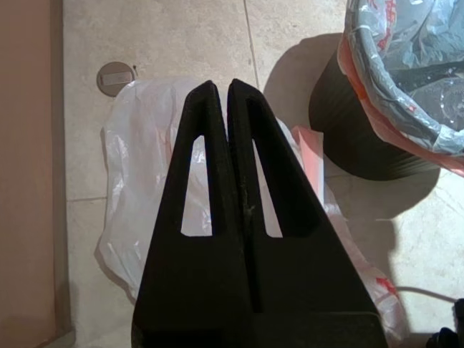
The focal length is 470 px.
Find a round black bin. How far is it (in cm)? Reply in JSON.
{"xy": [370, 157], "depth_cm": 62.2}
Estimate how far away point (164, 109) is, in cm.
66.5
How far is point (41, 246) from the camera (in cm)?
54.3
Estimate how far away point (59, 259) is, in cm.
60.1
